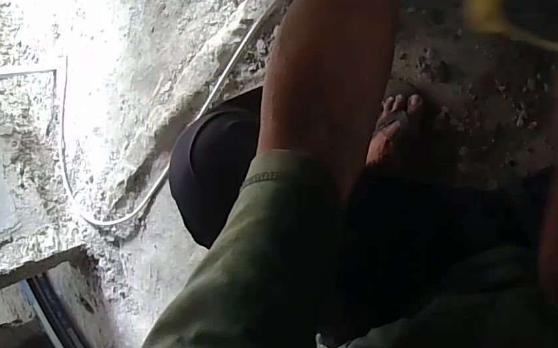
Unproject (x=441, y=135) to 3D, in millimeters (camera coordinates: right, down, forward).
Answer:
(292, -70, 696)

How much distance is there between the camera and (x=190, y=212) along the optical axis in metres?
0.37

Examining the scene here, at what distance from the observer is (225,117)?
366 millimetres

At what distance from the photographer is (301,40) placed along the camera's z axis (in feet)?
0.84

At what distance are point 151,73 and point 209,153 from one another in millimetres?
779

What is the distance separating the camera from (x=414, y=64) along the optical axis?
0.70m

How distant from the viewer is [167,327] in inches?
8.03

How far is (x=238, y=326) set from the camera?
192 mm

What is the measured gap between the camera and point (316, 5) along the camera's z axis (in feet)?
0.83

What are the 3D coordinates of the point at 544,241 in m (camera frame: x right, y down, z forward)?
(0.215, 0.060, 0.283)

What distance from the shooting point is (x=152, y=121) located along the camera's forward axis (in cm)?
99.9

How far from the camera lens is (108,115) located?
114.4cm

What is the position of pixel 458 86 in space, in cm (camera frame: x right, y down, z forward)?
(31.7, -16.0, 67.0)
